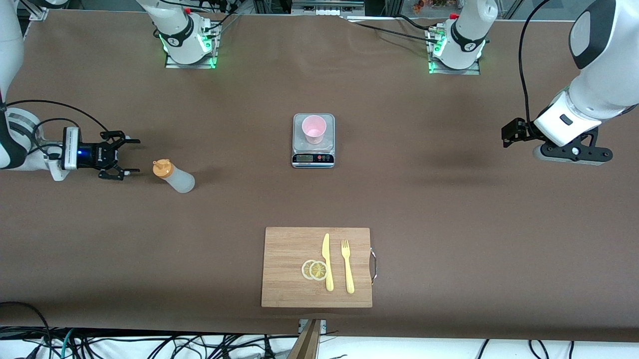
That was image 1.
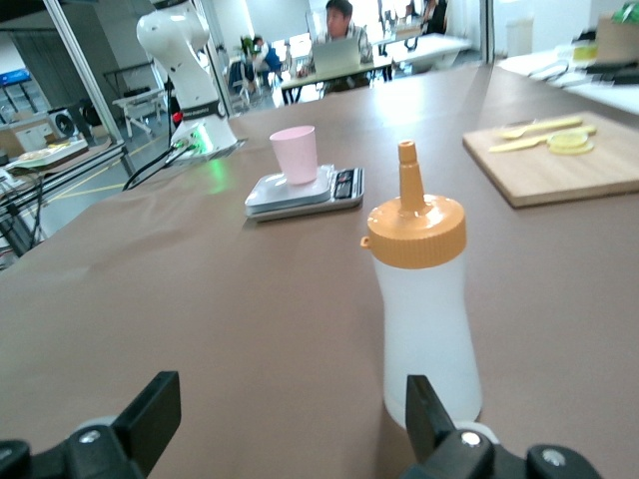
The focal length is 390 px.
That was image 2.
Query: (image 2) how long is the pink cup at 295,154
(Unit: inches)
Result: ~4.1 in.
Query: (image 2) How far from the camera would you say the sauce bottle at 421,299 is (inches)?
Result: ~8.3 in.
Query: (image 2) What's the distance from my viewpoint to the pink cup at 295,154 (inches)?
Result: ~24.7 in.
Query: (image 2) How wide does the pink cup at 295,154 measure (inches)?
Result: ~2.6 in.
